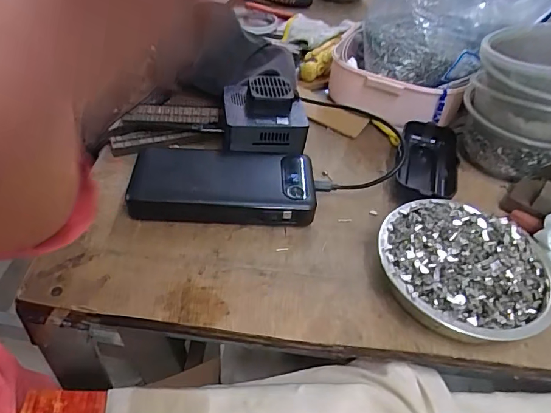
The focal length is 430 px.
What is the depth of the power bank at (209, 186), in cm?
36.8
